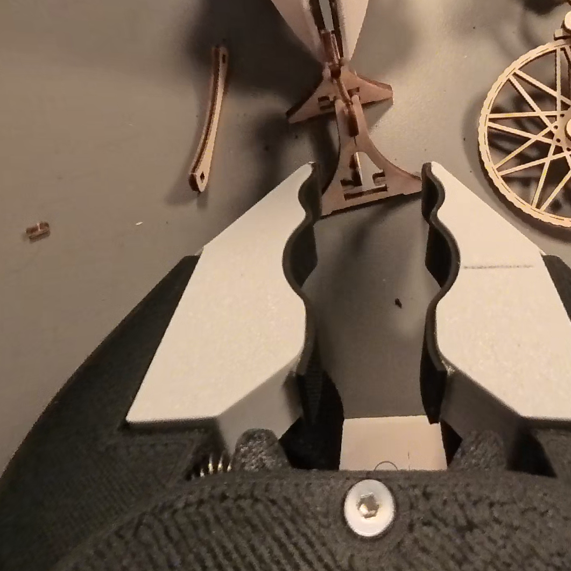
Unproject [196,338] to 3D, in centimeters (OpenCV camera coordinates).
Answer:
(-1.4, 0.8, 8.3)

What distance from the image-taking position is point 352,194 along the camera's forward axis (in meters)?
0.14

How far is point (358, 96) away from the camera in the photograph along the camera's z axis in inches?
5.54

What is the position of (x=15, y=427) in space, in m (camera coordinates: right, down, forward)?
(-0.078, 0.039, 0.163)

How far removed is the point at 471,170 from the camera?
5.48 inches

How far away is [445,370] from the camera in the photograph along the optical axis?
70 millimetres

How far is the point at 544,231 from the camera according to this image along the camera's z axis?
132 millimetres

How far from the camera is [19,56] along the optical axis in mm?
181

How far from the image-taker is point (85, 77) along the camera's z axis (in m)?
0.17

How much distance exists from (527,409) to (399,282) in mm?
82

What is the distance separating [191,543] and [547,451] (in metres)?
0.04

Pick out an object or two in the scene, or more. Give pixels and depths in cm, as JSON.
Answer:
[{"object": "tiny wooden chip", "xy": [37, 231], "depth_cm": 16.8}, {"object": "wooden stand assembly", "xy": [349, 132], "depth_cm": 14.2}, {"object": "curved wooden strip", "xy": [209, 121], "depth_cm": 15.7}]

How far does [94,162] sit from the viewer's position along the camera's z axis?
0.554 ft
